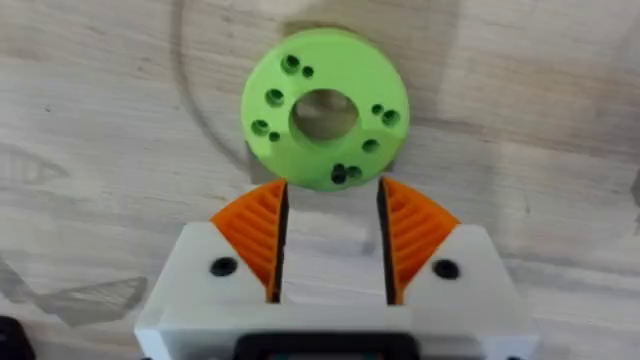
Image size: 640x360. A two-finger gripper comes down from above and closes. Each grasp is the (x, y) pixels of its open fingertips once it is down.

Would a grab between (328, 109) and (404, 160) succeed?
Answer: Yes

